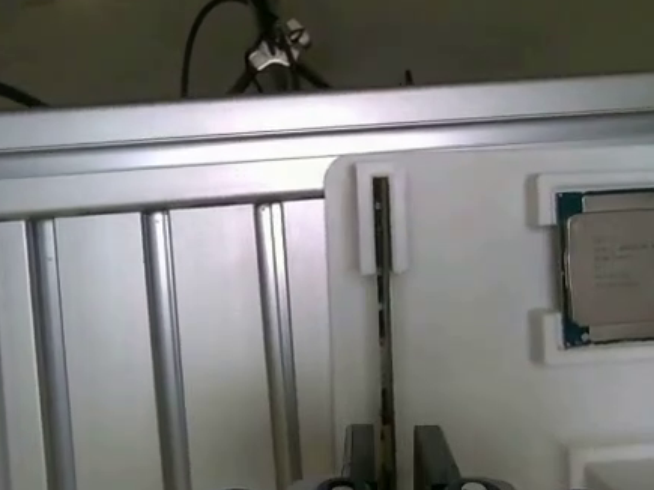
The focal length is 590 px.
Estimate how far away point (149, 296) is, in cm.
20.7
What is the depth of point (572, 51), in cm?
108.6
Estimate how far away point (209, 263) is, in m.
0.208
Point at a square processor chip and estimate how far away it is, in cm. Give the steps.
Position in the image: (626, 253)
Edge pixels: (620, 189), (629, 339)
Size in the image = √((629 − 620)² + (339 − 189)²) = 150 px
True size ≈ 5.0 cm
Depth = focal length × true size / size in the image = 590 × 5.0 / 150 = 19.7 cm
